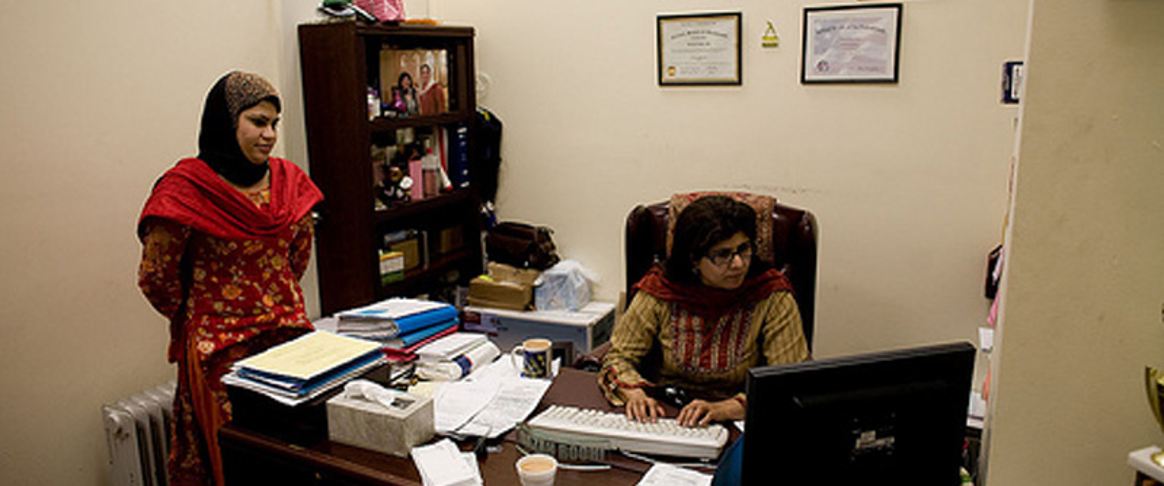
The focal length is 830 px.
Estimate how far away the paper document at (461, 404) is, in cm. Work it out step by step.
Endpoints: (432, 396), (494, 396)
True size ≈ 15.2 cm
Size in pixels = 494 − 432 = 62 px
Distance = focal length × true size ÷ size in pixels = 830 × 15.2 ÷ 62 = 203.5 cm
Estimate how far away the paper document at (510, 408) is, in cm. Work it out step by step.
Endpoints: (457, 432), (551, 382)
True size ≈ 25.5 cm
Size in pixels = √((551 − 457)² + (432 − 382)²) = 106 px
Distance = focal length × true size ÷ size in pixels = 830 × 25.5 ÷ 106 = 199.7 cm
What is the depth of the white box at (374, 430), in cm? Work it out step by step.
Endpoints: (327, 426), (434, 426)
True size ≈ 23.4 cm
Size in pixels = 434 − 327 = 107 px
Distance = focal length × true size ÷ size in pixels = 830 × 23.4 ÷ 107 = 181.5 cm
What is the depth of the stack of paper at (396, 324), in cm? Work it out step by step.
Endpoints: (335, 327), (458, 327)
True size ≈ 35.0 cm
Size in pixels = 458 − 335 = 123 px
Distance = focal length × true size ÷ size in pixels = 830 × 35.0 ÷ 123 = 236.2 cm
